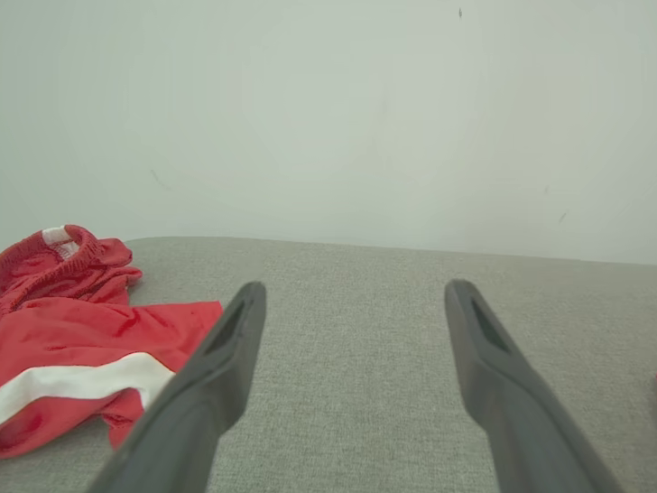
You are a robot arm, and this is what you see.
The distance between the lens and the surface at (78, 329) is 285 mm.
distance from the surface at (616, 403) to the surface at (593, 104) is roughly 449 mm
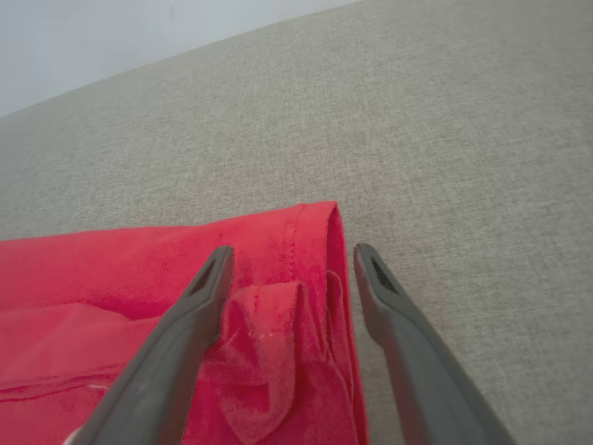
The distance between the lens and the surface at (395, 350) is 69 mm.
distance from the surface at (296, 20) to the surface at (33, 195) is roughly 270 mm
